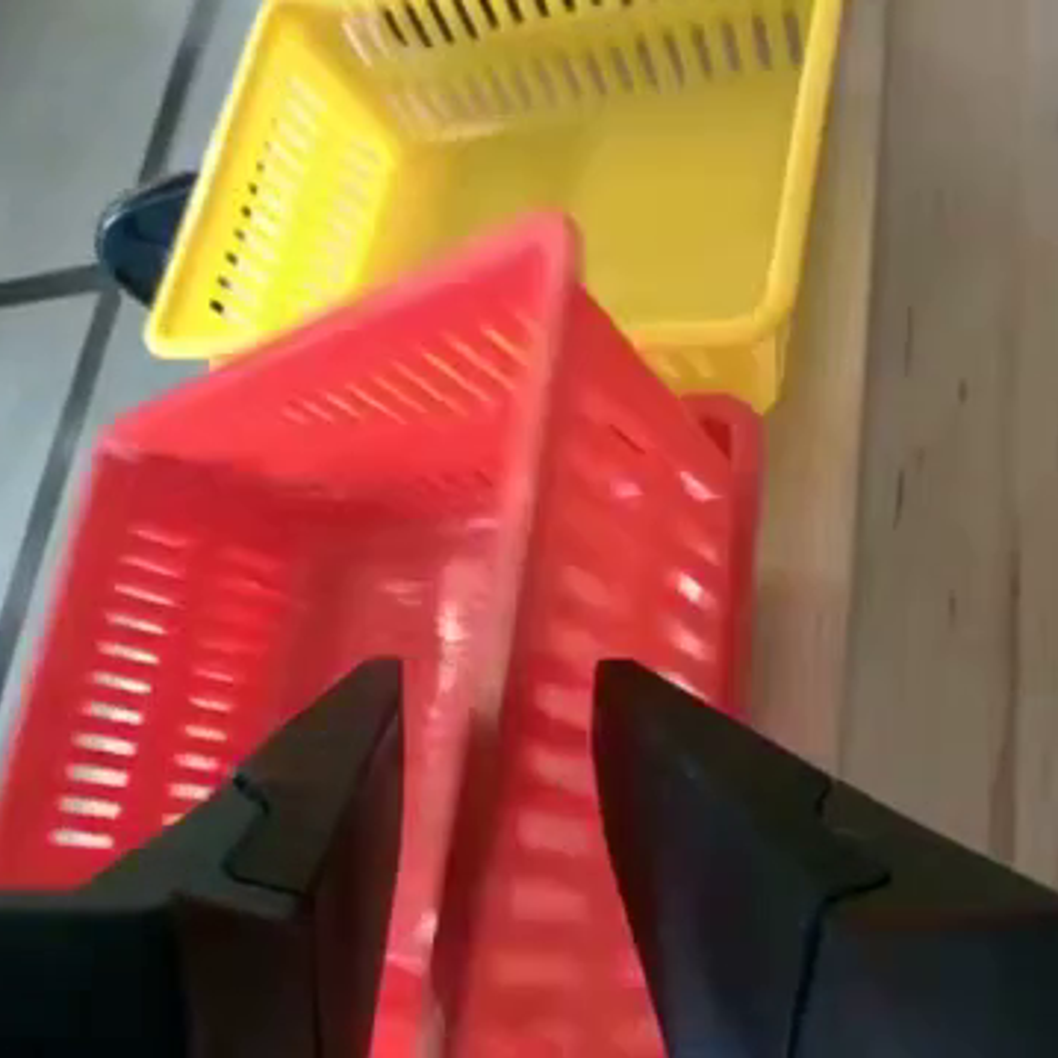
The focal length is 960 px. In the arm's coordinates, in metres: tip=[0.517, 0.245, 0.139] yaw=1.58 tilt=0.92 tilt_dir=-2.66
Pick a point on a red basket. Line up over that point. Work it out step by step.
Red basket: pixel (431, 490)
Spot straight below the gripper: (793, 842)
Error right in the picture ≈ -0.058 m
Error up in the picture ≈ 0.079 m
Picture right, in the arm's axes = (cos(yaw), sin(yaw)) = (cos(1.58), sin(1.58)) = (-0.009, 1.000)
Picture up, in the arm's axes = (-sin(yaw), cos(yaw)) = (-1.000, -0.009)
Move = error right × picture right + error up × picture up = -0.058 × (-0.009, 1.000) + 0.079 × (-1.000, -0.009) = (-0.078, -0.059) m
Goal = tip + move = (0.517, 0.245) + (-0.078, -0.059) = (0.439, 0.186) m
Length of the move = √((-0.078)² + (-0.059)²) = 0.098 m
Lined up already (within 0.02 m)? 0.098 ≥ 0.02, so no
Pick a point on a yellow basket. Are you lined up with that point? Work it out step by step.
Yellow basket: pixel (431, 116)
Spot straight below the gripper: (793, 842)
Error right in the picture ≈ -0.079 m
Error up in the picture ≈ 0.252 m
Picture right, in the arm's axes = (cos(yaw), sin(yaw)) = (cos(1.58), sin(1.58)) = (-0.009, 1.000)
Picture up, in the arm's axes = (-sin(yaw), cos(yaw)) = (-1.000, -0.009)
Move = error right × picture right + error up × picture up = -0.079 × (-0.009, 1.000) + 0.252 × (-1.000, -0.009) = (-0.251, -0.081) m
Goal = tip + move = (0.517, 0.245) + (-0.251, -0.081) = (0.266, 0.164) m
Length of the move = √((-0.251)² + (-0.081)²) = 0.264 m
Lined up (within 0.02 m)? 0.264 ≥ 0.02, so no
